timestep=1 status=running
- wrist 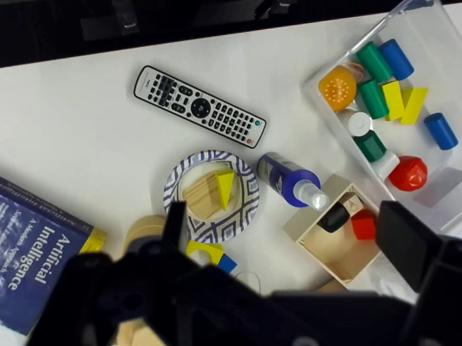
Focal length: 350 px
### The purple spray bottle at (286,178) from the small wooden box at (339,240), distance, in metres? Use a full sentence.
The purple spray bottle at (286,178) and the small wooden box at (339,240) sit about 0.248 m from each other.

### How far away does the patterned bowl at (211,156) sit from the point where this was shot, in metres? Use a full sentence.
Relative to the camera, the patterned bowl at (211,156) sits at a depth of 0.545 m.

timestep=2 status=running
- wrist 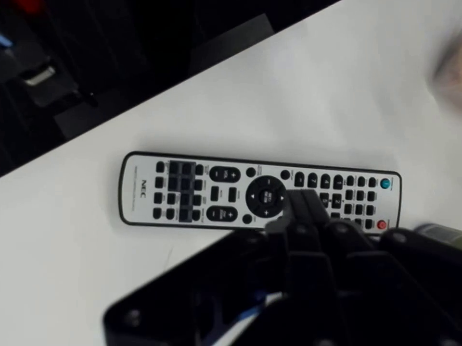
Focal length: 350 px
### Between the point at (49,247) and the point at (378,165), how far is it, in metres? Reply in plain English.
Straight-line distance, the point at (378,165) to the point at (49,247): 0.266 m.

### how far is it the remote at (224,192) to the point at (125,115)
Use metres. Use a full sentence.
Measured point to point, the remote at (224,192) and the point at (125,115) are 0.092 m apart.

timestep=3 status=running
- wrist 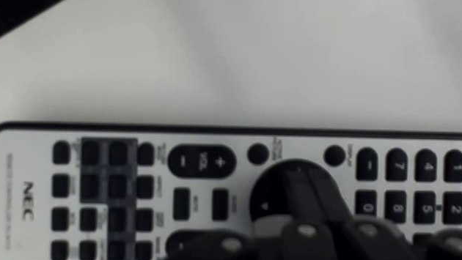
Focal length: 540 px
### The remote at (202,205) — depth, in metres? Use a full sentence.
Seen from the camera, the remote at (202,205) lies at a depth of 0.180 m.

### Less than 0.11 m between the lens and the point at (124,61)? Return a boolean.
False

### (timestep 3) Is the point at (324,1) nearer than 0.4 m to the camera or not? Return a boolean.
True

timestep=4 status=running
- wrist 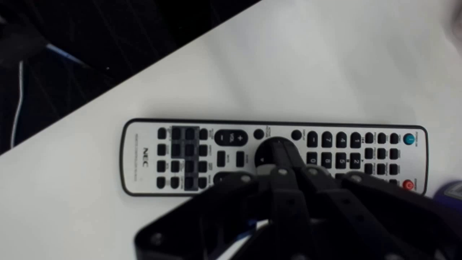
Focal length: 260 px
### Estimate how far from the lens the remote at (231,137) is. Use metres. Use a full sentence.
The z-distance from the camera to the remote at (231,137) is 0.180 m.

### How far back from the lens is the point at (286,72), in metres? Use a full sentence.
Seen from the camera, the point at (286,72) lies at a depth of 0.204 m.

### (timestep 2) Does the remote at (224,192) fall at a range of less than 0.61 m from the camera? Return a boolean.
True

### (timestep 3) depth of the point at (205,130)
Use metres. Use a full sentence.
The camera sees the point at (205,130) at a depth of 0.182 m.

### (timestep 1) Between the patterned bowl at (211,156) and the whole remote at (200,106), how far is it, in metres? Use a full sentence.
A string stretched from the whole remote at (200,106) to the patterned bowl at (211,156) would measure 0.078 m.

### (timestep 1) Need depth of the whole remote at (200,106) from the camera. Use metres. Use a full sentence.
The scene depth at the whole remote at (200,106) is 0.539 m.

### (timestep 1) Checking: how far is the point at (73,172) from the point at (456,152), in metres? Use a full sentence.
A string stretched from the point at (73,172) to the point at (456,152) would measure 0.670 m.

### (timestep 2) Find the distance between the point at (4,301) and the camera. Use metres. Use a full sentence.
As far as I can tell, the point at (4,301) is 0.250 m from the camera.

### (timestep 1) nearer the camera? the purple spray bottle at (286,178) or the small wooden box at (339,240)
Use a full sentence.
Looking at the purple spray bottle at (286,178) and the small wooden box at (339,240), the camera sits closer to the purple spray bottle.

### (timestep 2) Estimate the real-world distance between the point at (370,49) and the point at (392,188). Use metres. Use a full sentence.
The distance from the point at (370,49) to the point at (392,188) is 0.116 m.

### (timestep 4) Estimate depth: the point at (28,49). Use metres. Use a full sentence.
The distance between the lens and the point at (28,49) is 0.120 m.

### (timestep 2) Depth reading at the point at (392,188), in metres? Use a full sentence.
The depth of the point at (392,188) is 0.282 m.

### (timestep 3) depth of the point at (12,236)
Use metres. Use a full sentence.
From where the picture was taken, the point at (12,236) is about 0.172 m away.

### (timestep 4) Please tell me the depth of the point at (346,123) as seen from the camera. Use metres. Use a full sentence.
The point at (346,123) sits 0.208 m from the camera.

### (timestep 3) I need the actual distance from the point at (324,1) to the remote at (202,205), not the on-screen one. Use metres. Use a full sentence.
The direct distance between the point at (324,1) and the remote at (202,205) works out to 0.091 m.

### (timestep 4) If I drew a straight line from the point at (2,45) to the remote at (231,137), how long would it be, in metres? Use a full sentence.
Between the point at (2,45) and the remote at (231,137), the distance is 0.124 m.

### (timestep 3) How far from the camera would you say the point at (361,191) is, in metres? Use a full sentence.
From the lens, the point at (361,191) is about 0.191 m away.

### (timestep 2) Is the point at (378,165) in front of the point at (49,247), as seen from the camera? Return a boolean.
False

